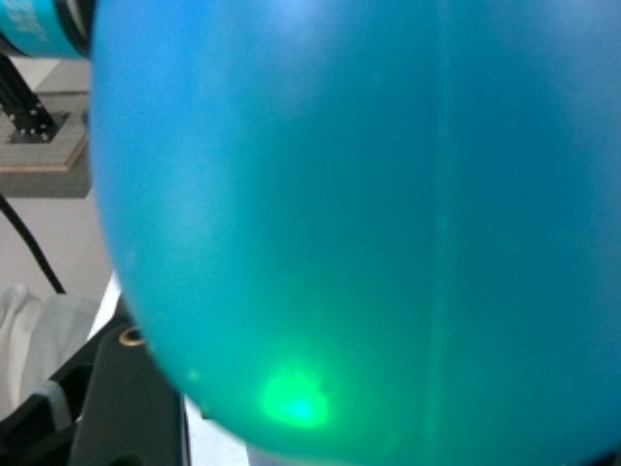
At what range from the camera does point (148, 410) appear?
64 mm

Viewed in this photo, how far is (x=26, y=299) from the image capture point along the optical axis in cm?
42.9

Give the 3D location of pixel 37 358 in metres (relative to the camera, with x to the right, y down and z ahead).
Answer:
(-0.241, 0.111, 0.370)

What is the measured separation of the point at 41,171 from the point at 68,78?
692 millimetres

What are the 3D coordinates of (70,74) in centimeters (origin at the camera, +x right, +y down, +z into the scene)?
(-115.0, -76.0, 200.3)

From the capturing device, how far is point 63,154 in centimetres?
156.1

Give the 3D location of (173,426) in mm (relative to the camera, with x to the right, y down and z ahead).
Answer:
(-20, 28, 62)

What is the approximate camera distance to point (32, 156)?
1568 millimetres

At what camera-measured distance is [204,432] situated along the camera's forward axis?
8.81 inches

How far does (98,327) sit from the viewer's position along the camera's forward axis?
271 millimetres

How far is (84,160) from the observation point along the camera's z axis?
155.5 cm

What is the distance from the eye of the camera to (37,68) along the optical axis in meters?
2.043

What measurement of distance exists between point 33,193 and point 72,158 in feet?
0.609

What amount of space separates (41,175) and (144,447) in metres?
1.756

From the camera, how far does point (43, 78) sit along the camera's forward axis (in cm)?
199.6
